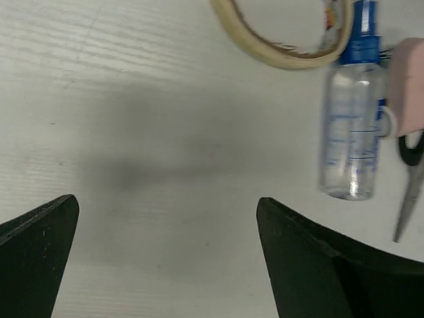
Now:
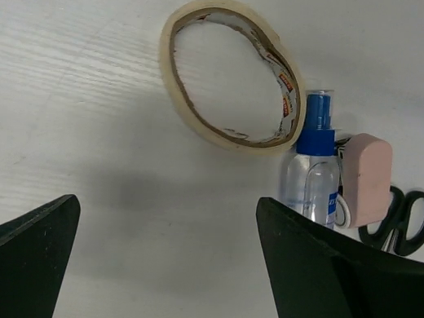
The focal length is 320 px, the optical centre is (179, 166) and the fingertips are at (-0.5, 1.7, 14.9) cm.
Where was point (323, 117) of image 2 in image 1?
[369, 24]
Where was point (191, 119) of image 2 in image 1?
[239, 30]
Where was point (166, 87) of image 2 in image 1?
[211, 2]
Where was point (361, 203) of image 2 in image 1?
[408, 108]
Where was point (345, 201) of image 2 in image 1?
[391, 110]
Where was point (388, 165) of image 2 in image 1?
out of view
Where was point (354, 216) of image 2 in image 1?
[400, 122]
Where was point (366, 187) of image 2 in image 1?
[414, 89]
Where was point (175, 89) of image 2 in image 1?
[224, 0]
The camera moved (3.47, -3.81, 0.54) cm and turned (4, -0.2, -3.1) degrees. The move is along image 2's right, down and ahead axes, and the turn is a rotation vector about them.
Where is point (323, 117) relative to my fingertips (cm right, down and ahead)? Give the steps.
Same point in image 1: (369, 24)
Lens distortion: small
Without the rotation = (369, 24) rotated by (-4, 0.2, 3.1) degrees = (372, 60)
Shift in y = 60 − 117 = -57 px
Pixels from centre = 60 − 166 = -106 px
Depth = (focal length × move down − pixels from centre × move ahead) / shift = (320 × (-3.81) − (-106) × 0.54) / (-57) = (-1219.2 − (-57.24)) / (-57) = -1161.96 / (-57) = 20.4 cm
Right of the camera = (x − centre x) × depth / focal length = (323 − 179) × 20.4 / 320 = 9.2 cm
Down from the camera = (y − centre y) × depth / focal length = (117 − 166) × 20.4 / 320 = -3.1 cm
From the fingertips = (right, down, depth) − fingertips = (9.2, -3.1, 20.4) − (-0.5, 1.7, 14.9) = (9.7, -4.8, 5.5) cm
Would the fingertips close on that exact spot? no
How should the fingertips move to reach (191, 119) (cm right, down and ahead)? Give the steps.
Same point in image 1: (239, 30)
Lens distortion: small
Without the rotation = (239, 30) rotated by (-4, 0.2, 3.1) degrees = (245, 59)
Shift in y = 59 − 119 = -60 px
Pixels from centre = 59 − 166 = -107 px
Depth = (focal length × move down − pixels from centre × move ahead) / shift = (320 × (-3.81) − (-107) × 0.54) / (-60) = (-1219.2 − (-57.78)) / (-60) = -1161.42 / (-60) = 19.4 cm
Right of the camera = (x − centre x) × depth / focal length = (191 − 179) × 19.4 / 320 = 0.7 cm
Down from the camera = (y − centre y) × depth / focal length = (119 − 166) × 19.4 / 320 = -2.8 cm
From the fingertips = (right, down, depth) − fingertips = (0.7, -2.8, 19.4) − (-0.5, 1.7, 14.9) = (1.2, -4.5, 4.5) cm
Would the fingertips close on that exact spot? no
